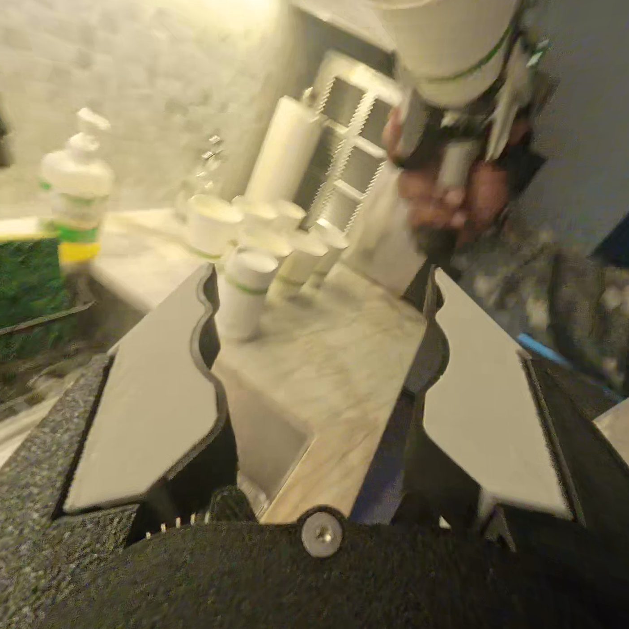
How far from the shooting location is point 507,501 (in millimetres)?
60

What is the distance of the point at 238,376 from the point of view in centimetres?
49.4

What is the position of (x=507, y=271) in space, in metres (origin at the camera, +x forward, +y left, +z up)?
(0.370, -0.202, 0.047)

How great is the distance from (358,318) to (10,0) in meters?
0.675

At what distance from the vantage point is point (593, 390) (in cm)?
85.3

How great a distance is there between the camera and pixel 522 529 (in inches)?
2.22

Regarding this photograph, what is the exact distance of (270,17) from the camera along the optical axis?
2.334ft

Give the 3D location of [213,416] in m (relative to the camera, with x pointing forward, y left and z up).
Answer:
(0.075, 0.021, -0.021)

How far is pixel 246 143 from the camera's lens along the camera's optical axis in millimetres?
886

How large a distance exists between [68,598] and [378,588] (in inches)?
1.59

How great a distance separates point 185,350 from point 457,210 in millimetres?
297

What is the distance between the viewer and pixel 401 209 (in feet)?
2.926

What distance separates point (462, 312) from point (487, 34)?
19.5 cm

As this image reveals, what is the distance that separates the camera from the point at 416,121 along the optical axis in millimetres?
299

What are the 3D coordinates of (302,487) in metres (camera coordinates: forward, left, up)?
(0.393, 0.013, -0.184)

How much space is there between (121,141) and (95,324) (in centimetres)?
31.1

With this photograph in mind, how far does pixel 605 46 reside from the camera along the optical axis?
51.63 inches
